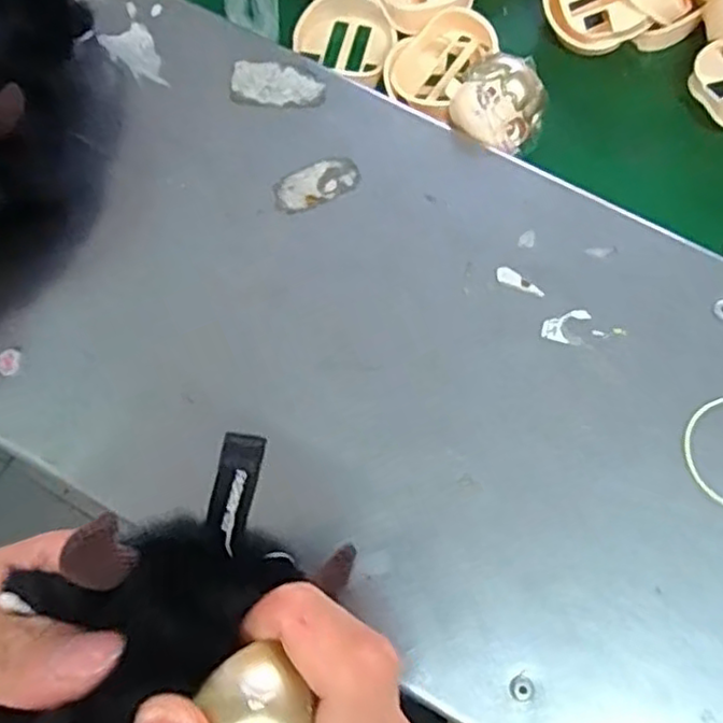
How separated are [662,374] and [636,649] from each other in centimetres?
11.8

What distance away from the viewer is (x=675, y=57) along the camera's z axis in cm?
39.2

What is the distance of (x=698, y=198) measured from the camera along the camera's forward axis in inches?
14.46

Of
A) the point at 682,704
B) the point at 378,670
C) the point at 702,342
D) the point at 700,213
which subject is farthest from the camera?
the point at 700,213

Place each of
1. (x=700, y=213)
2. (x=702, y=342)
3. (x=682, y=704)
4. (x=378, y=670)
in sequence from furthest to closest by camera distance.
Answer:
(x=700, y=213)
(x=702, y=342)
(x=682, y=704)
(x=378, y=670)

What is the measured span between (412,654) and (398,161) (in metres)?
0.227

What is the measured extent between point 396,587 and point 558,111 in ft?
0.854

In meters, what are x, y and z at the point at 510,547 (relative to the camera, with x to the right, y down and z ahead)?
(0.064, 0.080, 0.307)

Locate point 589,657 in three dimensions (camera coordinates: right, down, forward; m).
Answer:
(0.093, 0.121, 0.291)

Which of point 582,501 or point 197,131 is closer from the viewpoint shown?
point 582,501

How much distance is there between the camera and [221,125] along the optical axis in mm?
369

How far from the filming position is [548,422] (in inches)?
12.57

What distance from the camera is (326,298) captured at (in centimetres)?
33.5

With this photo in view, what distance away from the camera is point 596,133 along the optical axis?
380 millimetres

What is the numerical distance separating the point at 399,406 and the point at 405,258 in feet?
0.234

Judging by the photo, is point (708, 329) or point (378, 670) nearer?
point (378, 670)

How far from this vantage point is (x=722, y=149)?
37.7 cm

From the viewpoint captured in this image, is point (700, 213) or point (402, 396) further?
point (700, 213)

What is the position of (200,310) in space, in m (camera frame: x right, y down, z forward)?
(-0.075, -0.024, 0.340)

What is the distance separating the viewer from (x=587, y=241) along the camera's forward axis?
13.43 inches

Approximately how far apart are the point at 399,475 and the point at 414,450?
13 millimetres

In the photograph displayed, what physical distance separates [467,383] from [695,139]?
0.195 meters

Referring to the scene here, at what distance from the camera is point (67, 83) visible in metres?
0.363
